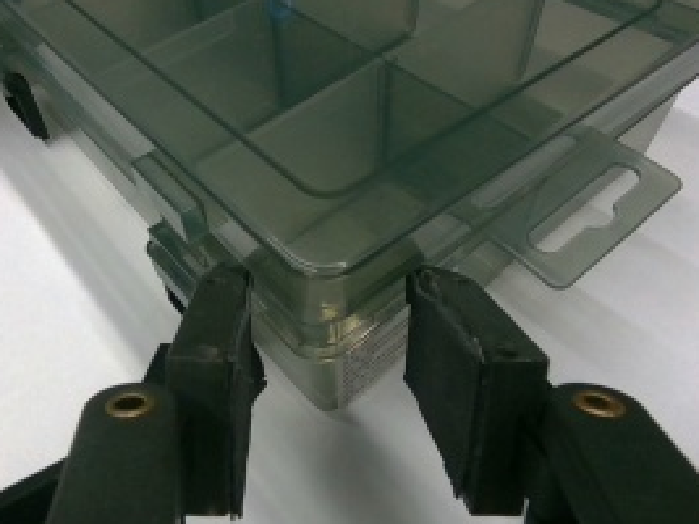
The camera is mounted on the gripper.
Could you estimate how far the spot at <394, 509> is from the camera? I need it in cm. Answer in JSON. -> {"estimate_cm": 11.8}
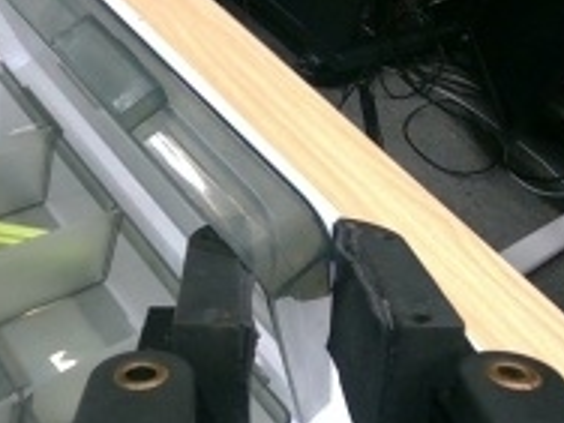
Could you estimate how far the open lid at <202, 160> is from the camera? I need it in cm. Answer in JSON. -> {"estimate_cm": 9.6}
